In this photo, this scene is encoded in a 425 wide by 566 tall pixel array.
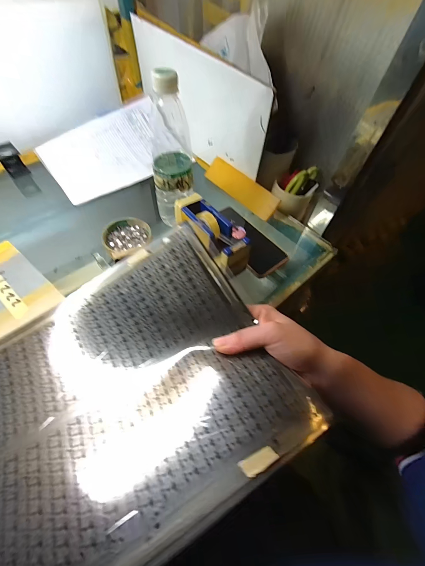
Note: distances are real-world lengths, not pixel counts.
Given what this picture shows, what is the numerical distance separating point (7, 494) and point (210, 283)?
0.818 ft

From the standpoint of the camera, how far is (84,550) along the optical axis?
6.85 inches

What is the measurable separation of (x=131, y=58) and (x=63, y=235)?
1.661ft

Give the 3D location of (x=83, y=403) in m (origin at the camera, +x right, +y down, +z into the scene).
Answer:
(-0.125, 0.117, 0.241)

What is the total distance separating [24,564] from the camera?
0.578ft

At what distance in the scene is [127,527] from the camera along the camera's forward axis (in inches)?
6.94

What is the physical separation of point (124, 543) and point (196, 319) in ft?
0.578

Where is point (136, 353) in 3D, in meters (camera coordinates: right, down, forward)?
(-0.080, 0.075, 0.264)

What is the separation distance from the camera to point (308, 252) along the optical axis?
0.518 metres

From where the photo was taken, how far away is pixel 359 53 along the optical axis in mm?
376

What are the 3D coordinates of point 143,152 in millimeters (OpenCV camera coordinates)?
(-169, -319, 607)

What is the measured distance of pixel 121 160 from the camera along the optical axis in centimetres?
59.8

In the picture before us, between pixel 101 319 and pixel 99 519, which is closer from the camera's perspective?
pixel 99 519

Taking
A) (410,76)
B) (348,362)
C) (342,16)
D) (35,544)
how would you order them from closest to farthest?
(35,544)
(348,362)
(410,76)
(342,16)

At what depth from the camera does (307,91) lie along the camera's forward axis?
0.471m

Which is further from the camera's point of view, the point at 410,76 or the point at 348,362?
the point at 410,76

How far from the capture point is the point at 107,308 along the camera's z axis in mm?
282

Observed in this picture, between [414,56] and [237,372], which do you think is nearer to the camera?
[237,372]

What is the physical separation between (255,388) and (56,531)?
0.181 meters

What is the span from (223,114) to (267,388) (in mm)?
504

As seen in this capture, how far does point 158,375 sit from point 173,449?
6.6 centimetres

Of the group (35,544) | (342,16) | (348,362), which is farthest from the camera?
(342,16)

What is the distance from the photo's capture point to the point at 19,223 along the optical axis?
682 mm
